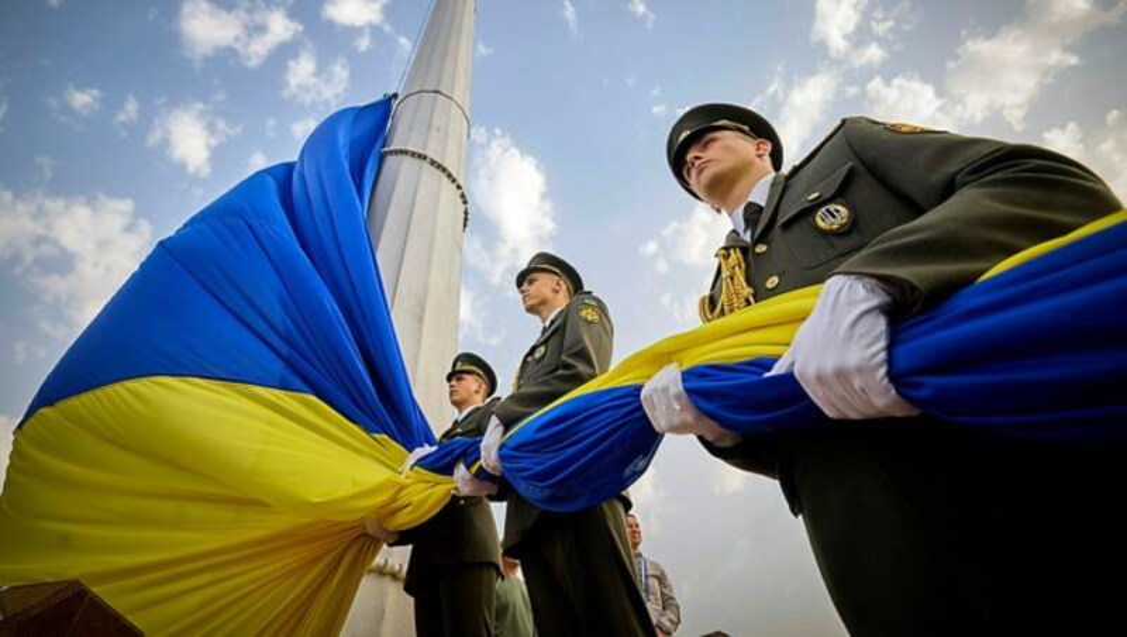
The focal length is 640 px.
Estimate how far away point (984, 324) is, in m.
0.634
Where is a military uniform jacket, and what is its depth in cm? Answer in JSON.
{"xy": [909, 219], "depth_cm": 84.5}
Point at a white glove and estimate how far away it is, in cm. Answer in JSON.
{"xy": [847, 351], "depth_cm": 67.3}
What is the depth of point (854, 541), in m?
0.750
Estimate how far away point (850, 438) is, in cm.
78.5
